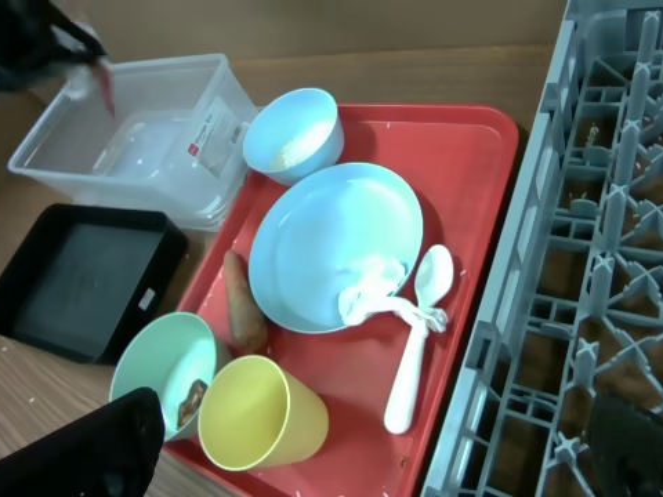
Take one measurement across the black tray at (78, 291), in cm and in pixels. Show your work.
Actual span ≈ 19.1 cm
Edges: (47, 350), (117, 209)
Span in pixels = √((117 - 47)² + (350 - 209)²) = 157 px
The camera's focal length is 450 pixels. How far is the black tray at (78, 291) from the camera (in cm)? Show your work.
Depth = focal length · actual span / span in pixels = 450 · 19.1 / 157 = 54.7 cm
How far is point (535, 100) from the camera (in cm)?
45.2
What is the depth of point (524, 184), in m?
0.297
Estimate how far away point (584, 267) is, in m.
0.357
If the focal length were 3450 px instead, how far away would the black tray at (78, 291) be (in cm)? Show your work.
Depth = focal length · actual span / span in pixels = 3450 · 19.1 / 157 = 419.7 cm
